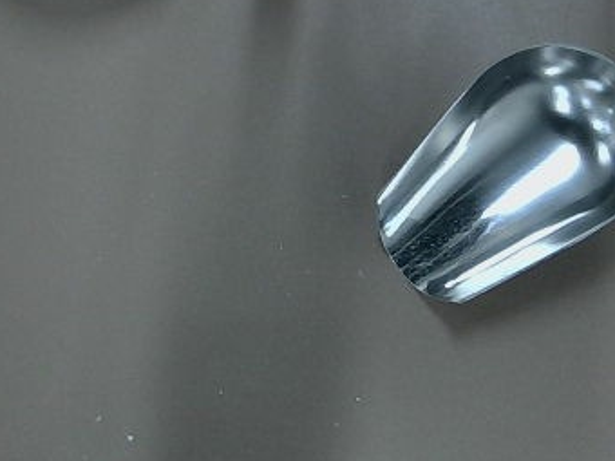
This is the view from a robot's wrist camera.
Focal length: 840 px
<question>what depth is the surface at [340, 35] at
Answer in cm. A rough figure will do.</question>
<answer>That's 47 centimeters.</answer>
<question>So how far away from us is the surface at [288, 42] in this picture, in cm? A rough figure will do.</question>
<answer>The surface at [288, 42] sits about 47 centimeters away.</answer>
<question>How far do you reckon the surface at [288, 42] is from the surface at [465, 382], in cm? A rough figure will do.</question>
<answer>Just about 21 centimeters.</answer>
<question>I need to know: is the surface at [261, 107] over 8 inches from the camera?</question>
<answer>yes</answer>
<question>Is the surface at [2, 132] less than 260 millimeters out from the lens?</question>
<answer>no</answer>
